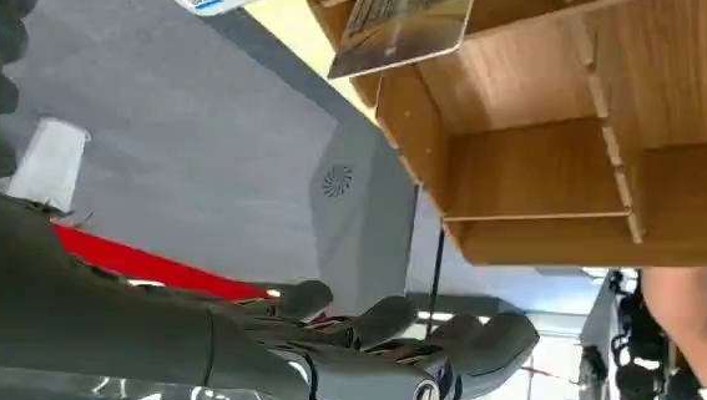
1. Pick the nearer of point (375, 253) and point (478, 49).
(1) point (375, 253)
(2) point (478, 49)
(2) point (478, 49)
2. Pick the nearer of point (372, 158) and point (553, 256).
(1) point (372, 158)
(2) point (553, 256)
(2) point (553, 256)
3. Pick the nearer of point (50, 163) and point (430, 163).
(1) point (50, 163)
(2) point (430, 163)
(2) point (430, 163)
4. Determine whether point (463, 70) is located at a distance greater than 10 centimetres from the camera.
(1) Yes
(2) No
(1) Yes
